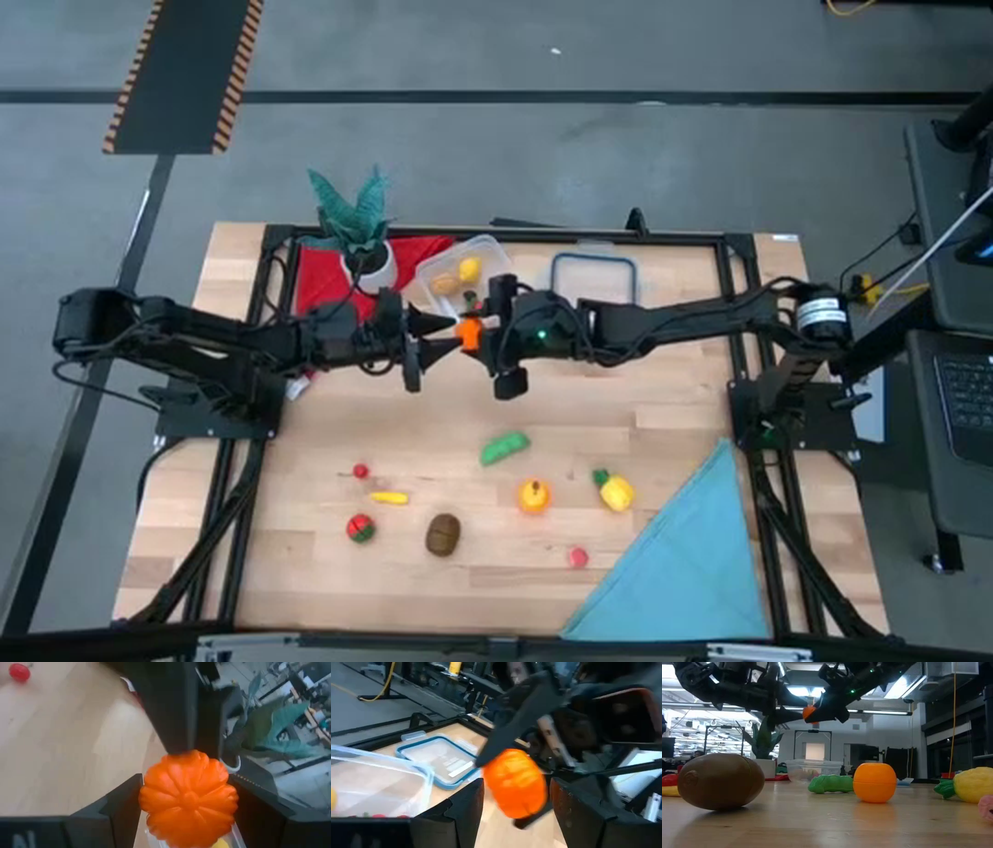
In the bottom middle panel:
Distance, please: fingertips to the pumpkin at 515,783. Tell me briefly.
Distance from the claw tips to the pumpkin at 515,783 is estimated at 1.0 centimeters.
